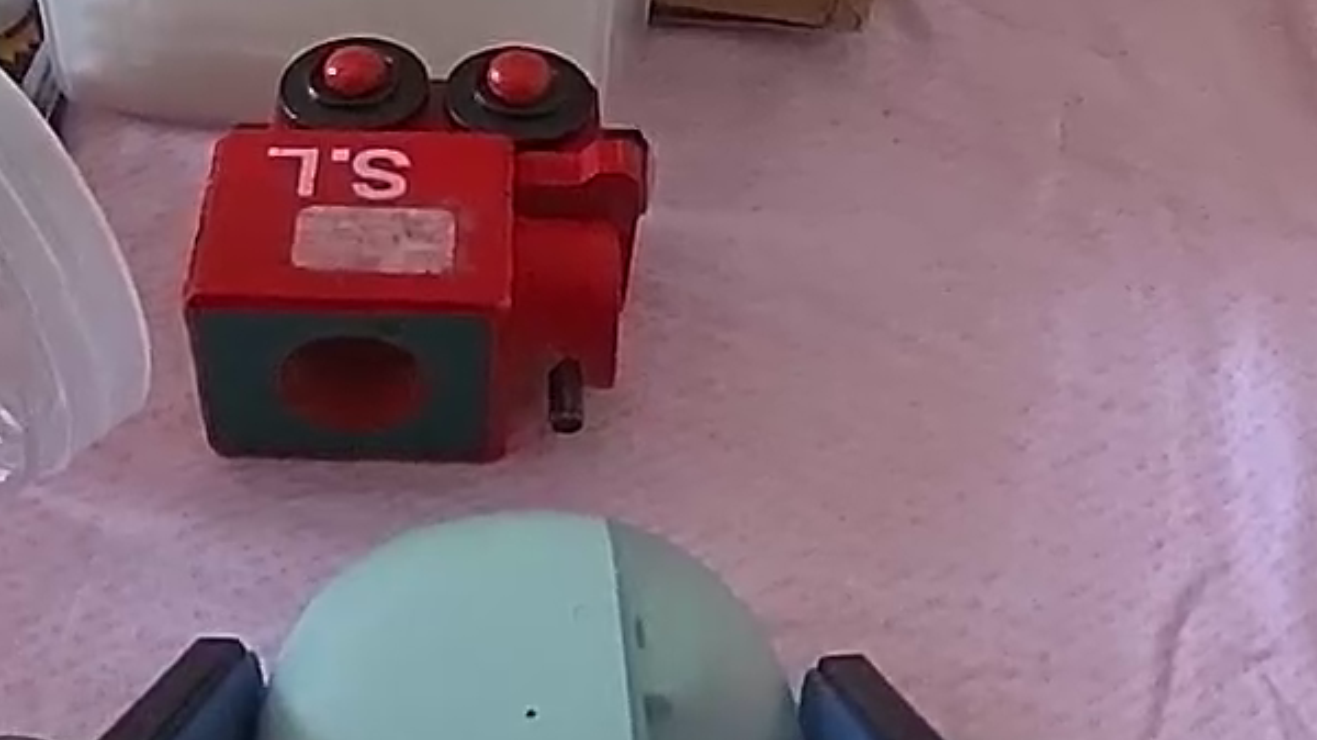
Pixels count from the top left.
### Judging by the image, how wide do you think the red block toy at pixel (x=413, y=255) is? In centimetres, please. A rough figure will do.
about 5 centimeters

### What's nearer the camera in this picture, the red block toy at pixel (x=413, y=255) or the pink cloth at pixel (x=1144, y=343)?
the red block toy

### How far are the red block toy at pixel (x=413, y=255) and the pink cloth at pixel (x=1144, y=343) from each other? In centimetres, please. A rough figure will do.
about 10 centimeters

